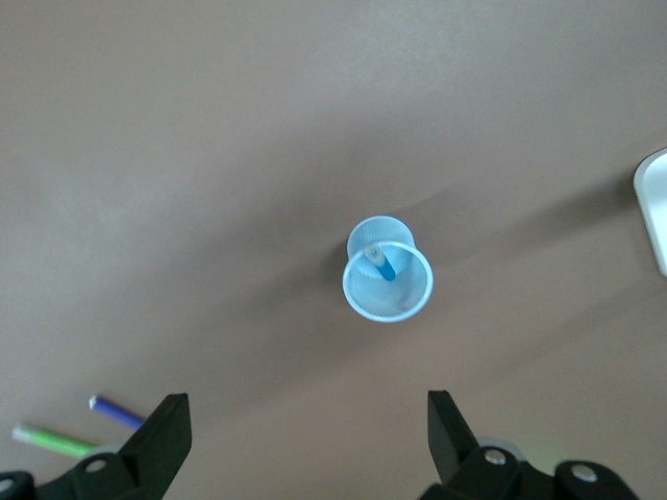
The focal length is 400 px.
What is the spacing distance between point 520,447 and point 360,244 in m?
0.421

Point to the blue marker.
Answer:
(380,260)

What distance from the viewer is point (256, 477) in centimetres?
64.6

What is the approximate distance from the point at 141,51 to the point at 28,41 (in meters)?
0.124

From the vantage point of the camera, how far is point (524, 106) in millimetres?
426

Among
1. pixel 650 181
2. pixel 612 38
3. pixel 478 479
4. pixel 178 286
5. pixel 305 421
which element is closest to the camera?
pixel 478 479

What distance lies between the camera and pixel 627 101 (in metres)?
0.418

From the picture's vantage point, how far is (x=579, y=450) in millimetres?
587

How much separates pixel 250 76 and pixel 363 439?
1.697 ft

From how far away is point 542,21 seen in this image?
0.396 meters

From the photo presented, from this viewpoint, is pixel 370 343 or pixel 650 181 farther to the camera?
pixel 370 343

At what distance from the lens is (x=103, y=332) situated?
22.16 inches

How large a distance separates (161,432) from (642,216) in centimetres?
53.6

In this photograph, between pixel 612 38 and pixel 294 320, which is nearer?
pixel 612 38

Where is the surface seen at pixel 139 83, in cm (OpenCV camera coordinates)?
(-21.7, -18.5, 44.1)

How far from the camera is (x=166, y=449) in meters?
0.127

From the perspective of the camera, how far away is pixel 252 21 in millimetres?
412

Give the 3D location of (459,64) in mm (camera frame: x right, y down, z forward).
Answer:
(127, -194, 415)
